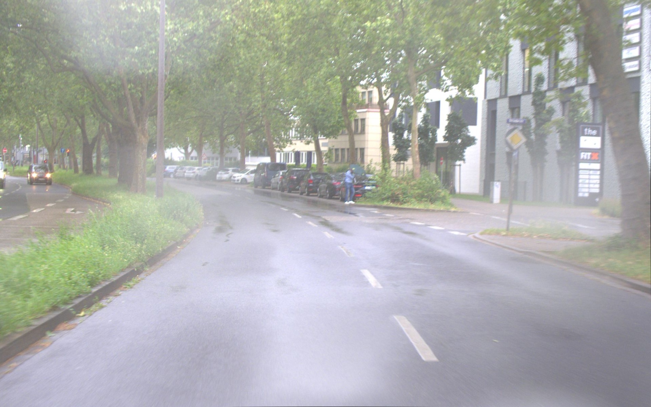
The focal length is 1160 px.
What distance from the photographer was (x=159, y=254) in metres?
19.3

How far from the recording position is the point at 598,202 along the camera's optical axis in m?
51.5

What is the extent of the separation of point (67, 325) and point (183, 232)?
13253mm

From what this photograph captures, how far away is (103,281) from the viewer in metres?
14.1

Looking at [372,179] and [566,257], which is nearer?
[566,257]

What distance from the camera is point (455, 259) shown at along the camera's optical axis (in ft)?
65.2

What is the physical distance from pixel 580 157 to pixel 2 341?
48.4 m

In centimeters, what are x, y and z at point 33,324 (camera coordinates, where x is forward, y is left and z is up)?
(1003, 250, -107)

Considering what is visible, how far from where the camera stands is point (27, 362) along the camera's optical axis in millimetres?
9451

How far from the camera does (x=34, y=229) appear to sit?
15.3 m

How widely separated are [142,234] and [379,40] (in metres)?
37.2

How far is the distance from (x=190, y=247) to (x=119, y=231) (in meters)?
4.63

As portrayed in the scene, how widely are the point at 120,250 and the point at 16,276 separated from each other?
478cm

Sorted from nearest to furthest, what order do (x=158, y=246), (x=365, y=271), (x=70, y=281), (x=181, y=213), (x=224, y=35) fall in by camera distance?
1. (x=70, y=281)
2. (x=365, y=271)
3. (x=158, y=246)
4. (x=181, y=213)
5. (x=224, y=35)

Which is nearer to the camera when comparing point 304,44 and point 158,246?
point 158,246

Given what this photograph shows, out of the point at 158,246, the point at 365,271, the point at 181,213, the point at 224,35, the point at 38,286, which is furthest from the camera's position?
the point at 224,35

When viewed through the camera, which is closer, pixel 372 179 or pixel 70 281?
pixel 70 281

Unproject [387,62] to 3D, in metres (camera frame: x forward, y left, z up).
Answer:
(59.44, -3.28, 6.96)

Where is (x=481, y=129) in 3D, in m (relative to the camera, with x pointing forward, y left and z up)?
(72.79, -9.89, 4.33)

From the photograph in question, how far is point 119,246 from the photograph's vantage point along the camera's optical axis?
1700 cm

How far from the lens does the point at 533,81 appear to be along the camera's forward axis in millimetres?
72409

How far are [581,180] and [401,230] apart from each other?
28.8 m

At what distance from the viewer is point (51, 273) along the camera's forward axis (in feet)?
40.7
